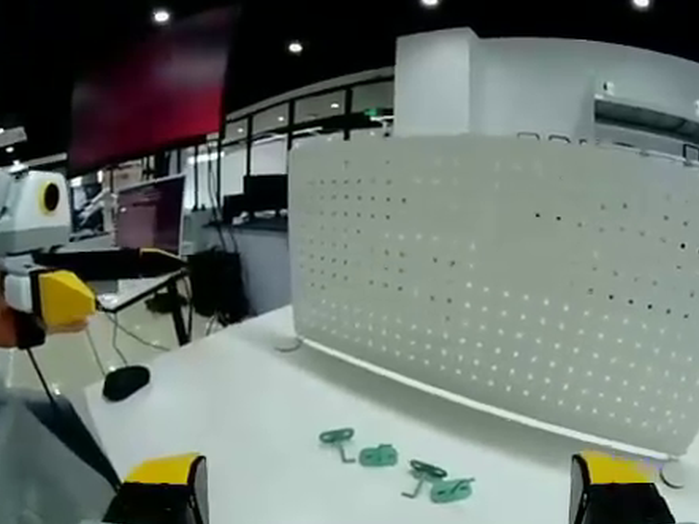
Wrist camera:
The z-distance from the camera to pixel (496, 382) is 40.0 cm.
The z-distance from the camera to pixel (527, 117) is 229.7 cm.
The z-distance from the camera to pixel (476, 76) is 239.8 cm.
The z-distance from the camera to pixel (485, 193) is 37.4 cm.
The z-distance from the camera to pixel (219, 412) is 42.4 cm.
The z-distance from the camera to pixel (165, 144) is 67.2 cm.
